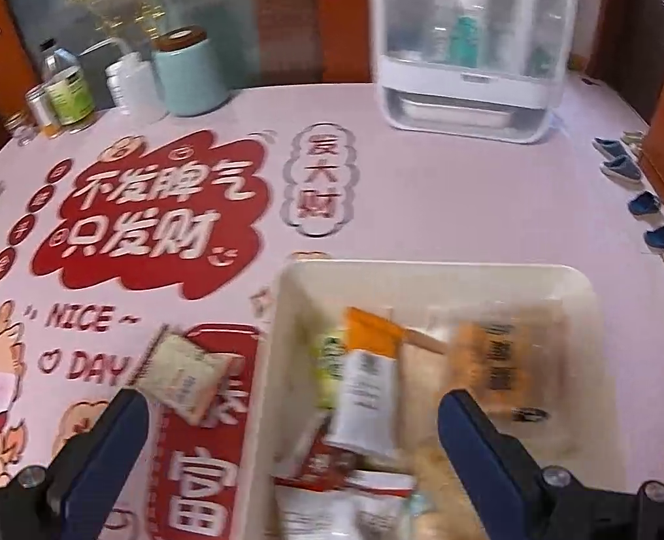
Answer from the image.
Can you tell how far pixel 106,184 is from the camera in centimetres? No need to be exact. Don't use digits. fifty centimetres
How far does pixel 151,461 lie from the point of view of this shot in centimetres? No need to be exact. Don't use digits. twenty-eight centimetres
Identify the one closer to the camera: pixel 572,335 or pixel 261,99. pixel 572,335
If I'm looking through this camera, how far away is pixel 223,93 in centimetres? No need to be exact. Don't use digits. sixty centimetres
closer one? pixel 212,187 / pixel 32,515 pixel 32,515
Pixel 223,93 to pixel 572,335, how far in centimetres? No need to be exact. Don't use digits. sixty centimetres
